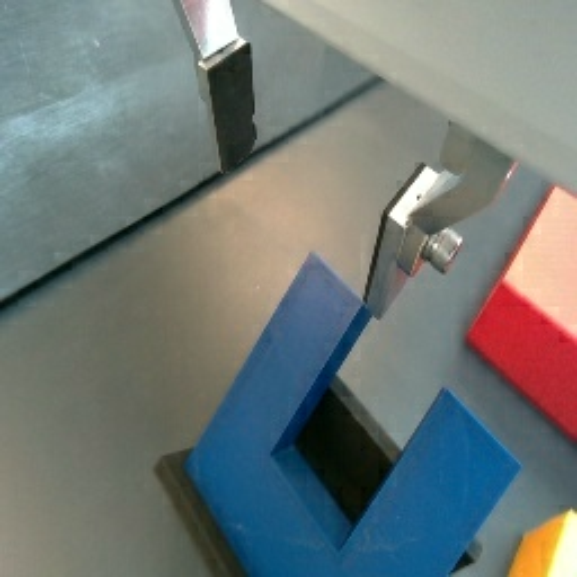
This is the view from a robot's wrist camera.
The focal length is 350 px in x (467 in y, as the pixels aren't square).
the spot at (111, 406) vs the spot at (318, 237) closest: spot at (111, 406)
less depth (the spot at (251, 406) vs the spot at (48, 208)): spot at (251, 406)
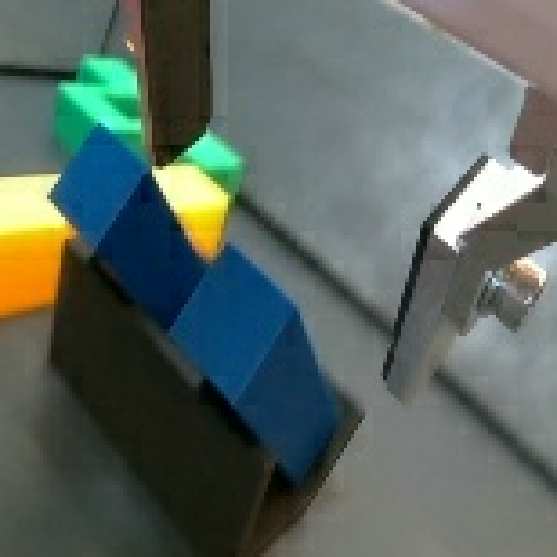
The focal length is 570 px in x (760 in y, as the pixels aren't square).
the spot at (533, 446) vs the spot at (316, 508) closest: spot at (316, 508)
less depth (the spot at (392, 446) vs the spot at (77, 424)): spot at (77, 424)
